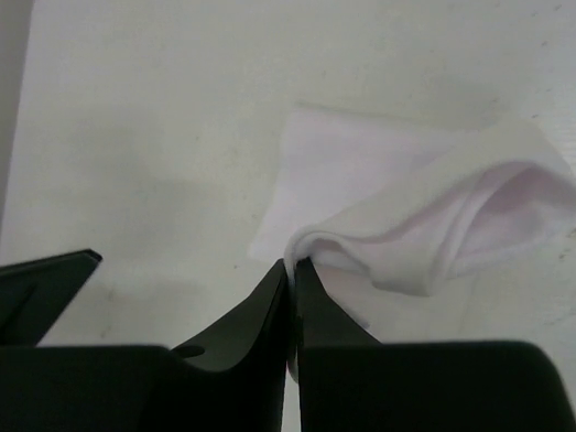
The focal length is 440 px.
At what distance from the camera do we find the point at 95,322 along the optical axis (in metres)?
0.509

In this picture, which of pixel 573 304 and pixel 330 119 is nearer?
pixel 573 304

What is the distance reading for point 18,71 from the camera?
0.720 metres

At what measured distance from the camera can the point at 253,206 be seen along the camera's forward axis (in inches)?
15.27

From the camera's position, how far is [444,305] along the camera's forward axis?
0.285 meters

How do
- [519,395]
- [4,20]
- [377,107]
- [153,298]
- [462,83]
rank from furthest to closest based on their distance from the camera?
1. [4,20]
2. [153,298]
3. [377,107]
4. [462,83]
5. [519,395]

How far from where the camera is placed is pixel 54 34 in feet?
2.067

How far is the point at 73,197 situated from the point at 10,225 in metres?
0.169

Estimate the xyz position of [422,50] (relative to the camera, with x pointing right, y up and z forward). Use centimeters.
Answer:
(9.8, 12.1, 31.0)

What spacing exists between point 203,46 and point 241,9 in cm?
5.7

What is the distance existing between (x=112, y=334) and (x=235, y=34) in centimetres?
34.5

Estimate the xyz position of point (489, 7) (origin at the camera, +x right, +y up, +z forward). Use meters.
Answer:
(0.137, 0.142, 0.284)

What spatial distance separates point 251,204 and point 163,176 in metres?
0.127

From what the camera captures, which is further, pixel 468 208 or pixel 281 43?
pixel 281 43

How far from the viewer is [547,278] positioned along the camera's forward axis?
252 millimetres

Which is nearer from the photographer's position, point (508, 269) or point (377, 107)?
point (508, 269)

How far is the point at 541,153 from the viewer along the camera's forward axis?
252mm

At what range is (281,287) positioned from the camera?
0.116m

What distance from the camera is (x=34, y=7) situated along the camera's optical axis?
67.6 centimetres

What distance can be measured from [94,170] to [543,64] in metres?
0.486

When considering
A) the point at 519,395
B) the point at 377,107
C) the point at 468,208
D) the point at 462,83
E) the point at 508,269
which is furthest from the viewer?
the point at 377,107

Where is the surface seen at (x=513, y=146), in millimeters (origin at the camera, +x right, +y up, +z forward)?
(139, 43, 258)

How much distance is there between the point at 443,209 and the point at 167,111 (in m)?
0.352
